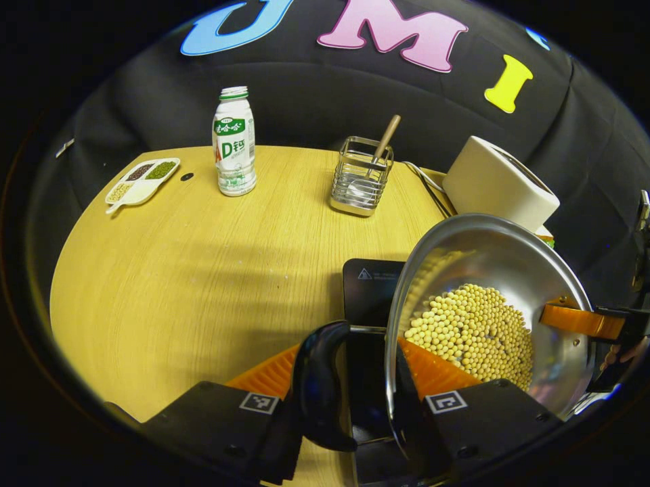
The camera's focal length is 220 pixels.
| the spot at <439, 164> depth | 24.5 inches |
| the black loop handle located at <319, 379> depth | 3.3 inches |
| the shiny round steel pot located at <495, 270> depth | 7.0 inches |
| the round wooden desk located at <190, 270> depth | 9.0 inches |
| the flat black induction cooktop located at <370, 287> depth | 7.3 inches |
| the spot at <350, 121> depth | 20.5 inches |
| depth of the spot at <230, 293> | 8.5 inches |
